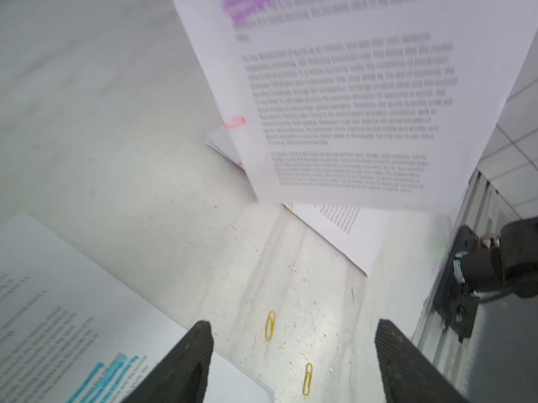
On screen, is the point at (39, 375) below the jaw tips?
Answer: Yes.
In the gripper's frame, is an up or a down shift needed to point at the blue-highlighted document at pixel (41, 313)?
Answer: Down.
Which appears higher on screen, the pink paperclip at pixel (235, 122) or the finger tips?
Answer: The pink paperclip at pixel (235, 122).
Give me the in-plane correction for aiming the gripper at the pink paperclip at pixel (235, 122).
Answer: Left 4.6 cm and up 5.7 cm.
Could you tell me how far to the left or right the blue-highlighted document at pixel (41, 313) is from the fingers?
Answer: Left 20.9 cm.
